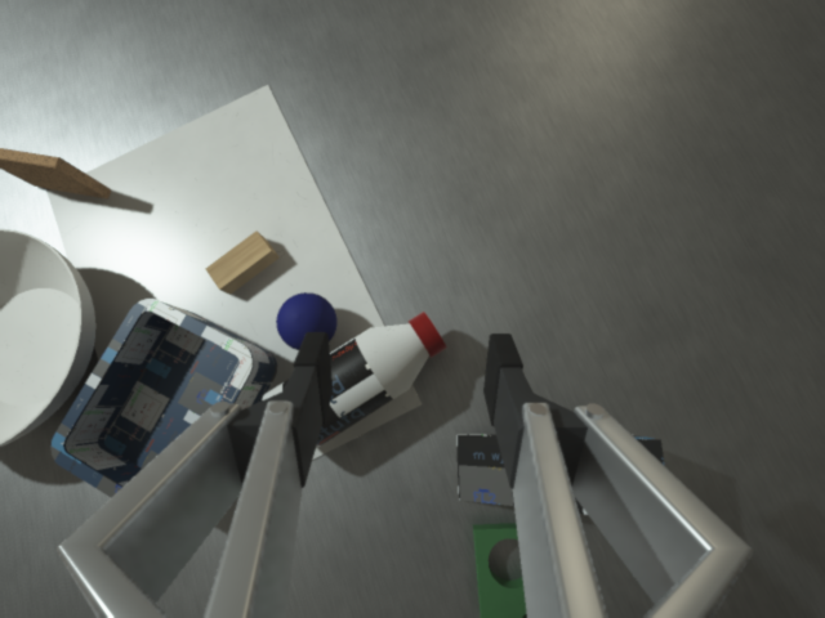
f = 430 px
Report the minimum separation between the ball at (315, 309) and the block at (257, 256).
4.4 centimetres
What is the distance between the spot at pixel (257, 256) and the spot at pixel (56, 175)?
17.3 centimetres
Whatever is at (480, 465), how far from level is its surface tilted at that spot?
28 deg
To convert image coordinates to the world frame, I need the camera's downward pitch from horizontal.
77 deg
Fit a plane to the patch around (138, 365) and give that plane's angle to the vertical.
1 deg
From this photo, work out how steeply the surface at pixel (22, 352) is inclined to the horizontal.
0 deg
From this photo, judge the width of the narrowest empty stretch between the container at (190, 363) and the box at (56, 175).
12.6 centimetres
